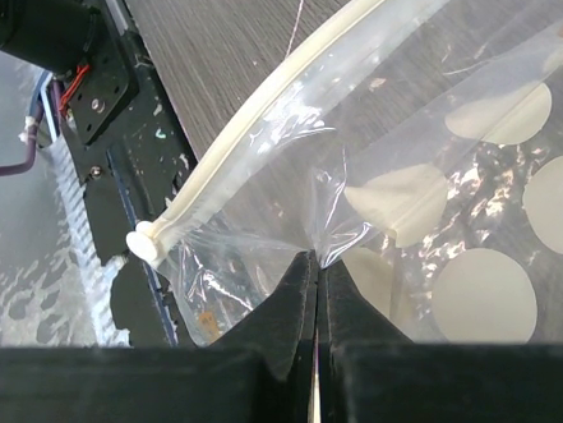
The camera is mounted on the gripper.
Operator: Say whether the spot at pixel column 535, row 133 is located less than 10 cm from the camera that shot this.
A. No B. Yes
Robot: A. No
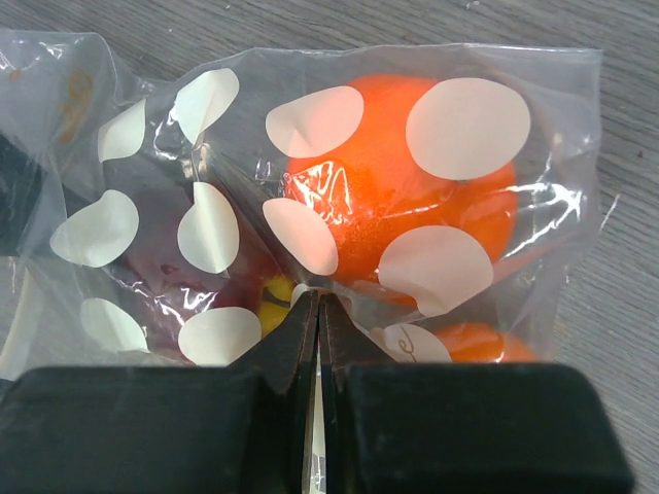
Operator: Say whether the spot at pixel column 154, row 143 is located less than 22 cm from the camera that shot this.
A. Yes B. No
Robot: A. Yes
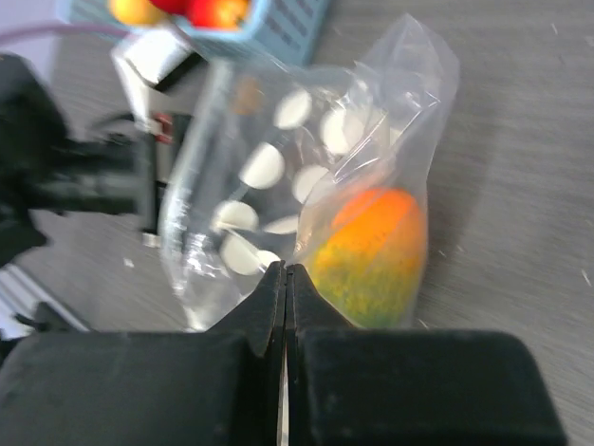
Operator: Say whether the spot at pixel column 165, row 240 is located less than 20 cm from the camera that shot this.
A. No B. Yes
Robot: A. No
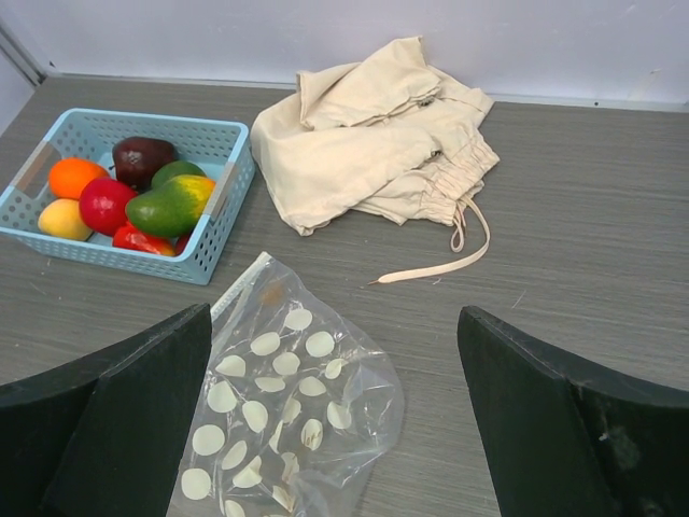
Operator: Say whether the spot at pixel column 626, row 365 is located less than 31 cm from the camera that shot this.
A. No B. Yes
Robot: A. No
